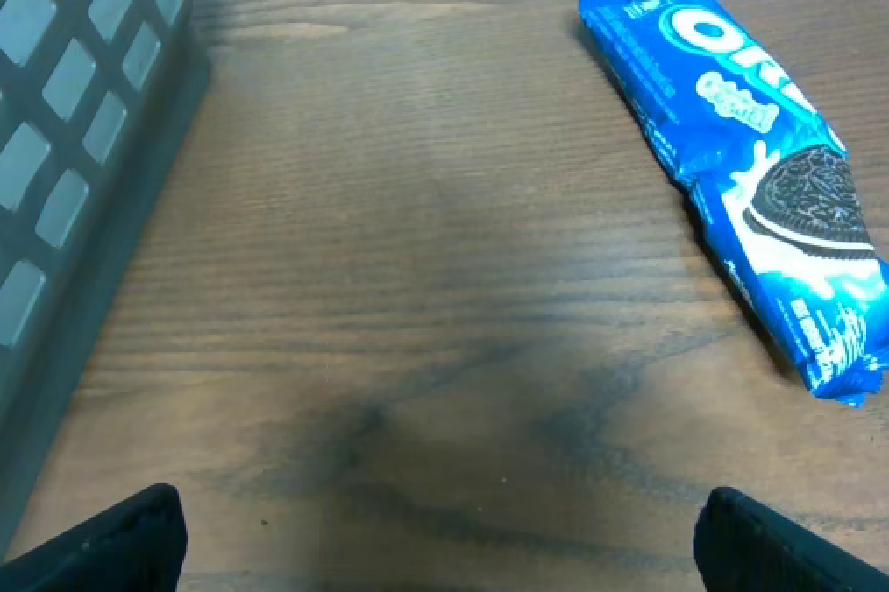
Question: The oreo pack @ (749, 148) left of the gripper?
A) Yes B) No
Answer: B

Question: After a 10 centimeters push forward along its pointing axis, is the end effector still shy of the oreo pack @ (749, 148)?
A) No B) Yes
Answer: B

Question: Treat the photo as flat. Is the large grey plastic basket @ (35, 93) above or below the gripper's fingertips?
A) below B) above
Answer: B

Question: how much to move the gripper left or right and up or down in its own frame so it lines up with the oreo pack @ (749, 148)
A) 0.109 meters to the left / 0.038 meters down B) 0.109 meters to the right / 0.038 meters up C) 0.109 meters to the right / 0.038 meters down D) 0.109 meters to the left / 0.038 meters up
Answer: B

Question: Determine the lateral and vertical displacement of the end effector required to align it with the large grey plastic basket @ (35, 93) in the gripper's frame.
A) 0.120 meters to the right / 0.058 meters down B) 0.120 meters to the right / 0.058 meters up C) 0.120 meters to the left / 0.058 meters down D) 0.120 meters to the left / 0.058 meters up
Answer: D

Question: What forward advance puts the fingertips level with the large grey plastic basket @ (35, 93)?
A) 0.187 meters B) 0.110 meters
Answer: B

